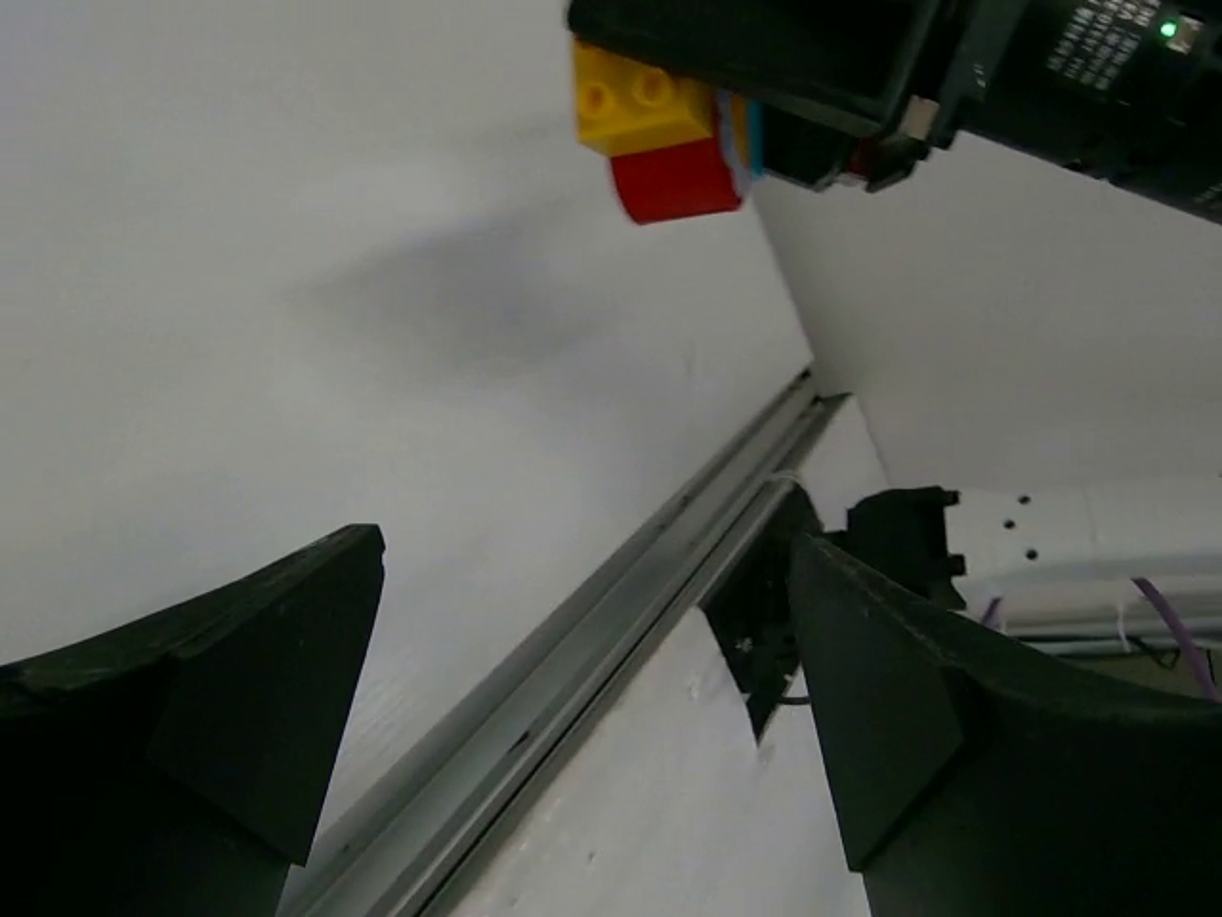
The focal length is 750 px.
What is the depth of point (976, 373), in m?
0.723
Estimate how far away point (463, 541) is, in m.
0.375
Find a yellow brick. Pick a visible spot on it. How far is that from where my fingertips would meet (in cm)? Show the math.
Where the fingertips would meet: pixel (580, 549), depth ≈ 14.9 cm
Yellow brick: pixel (634, 109), depth ≈ 18.8 cm
Forward = object depth − fingertip depth = 18.8 − 14.9 = 3.9 cm
Right of the fingertips ≈ 1.2 cm
Down from the fingertips ≈ -10.6 cm
Straight-line distance = √(forward² + right² + down²) = √(3.9² + 1.2² + (-10.6)²) = 11.4 cm
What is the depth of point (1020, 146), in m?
0.211
